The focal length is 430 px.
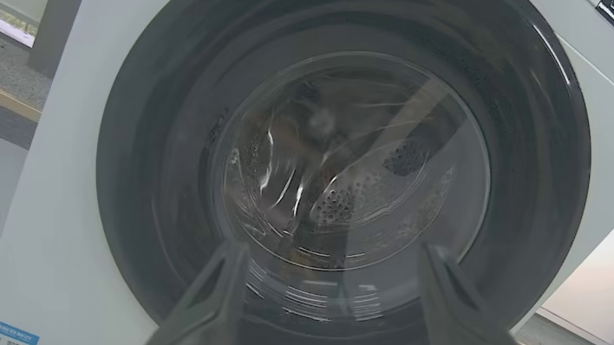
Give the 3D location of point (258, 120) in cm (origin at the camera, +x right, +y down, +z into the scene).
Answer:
(-4.9, -5.1, 43.9)

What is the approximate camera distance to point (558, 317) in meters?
1.649

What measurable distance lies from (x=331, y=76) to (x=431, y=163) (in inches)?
5.56

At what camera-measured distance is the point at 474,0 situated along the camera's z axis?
0.364 metres

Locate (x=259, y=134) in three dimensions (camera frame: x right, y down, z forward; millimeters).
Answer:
(-48, -37, 451)

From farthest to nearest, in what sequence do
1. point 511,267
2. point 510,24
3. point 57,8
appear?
point 57,8, point 511,267, point 510,24

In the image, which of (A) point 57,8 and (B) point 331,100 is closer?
(B) point 331,100

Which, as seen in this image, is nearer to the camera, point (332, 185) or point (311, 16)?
point (311, 16)

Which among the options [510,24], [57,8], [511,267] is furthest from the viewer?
[57,8]

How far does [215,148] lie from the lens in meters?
0.437

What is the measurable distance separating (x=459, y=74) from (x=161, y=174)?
298 mm

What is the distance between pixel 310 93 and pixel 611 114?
317 millimetres

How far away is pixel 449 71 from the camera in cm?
40.9

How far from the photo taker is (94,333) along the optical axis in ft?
1.617

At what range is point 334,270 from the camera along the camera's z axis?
514 millimetres

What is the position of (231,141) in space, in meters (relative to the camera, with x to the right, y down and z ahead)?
(-0.075, -0.029, 0.441)

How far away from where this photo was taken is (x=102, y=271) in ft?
1.524

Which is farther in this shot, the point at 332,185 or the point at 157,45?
the point at 332,185

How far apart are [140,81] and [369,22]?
0.202 metres

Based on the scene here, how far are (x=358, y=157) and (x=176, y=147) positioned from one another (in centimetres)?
18.5

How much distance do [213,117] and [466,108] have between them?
0.813 feet

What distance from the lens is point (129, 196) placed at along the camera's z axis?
0.409 meters

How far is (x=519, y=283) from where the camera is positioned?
1.487 ft
